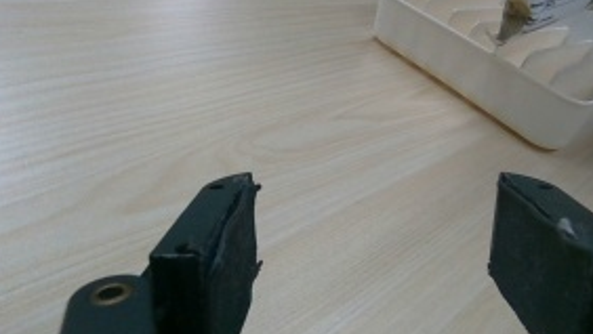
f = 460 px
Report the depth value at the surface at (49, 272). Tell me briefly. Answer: The surface at (49, 272) sits about 7.6 inches away.
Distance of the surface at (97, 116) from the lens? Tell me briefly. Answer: It's about 10.9 inches away.
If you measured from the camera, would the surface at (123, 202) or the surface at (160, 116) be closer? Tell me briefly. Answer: I'd say the surface at (123, 202).
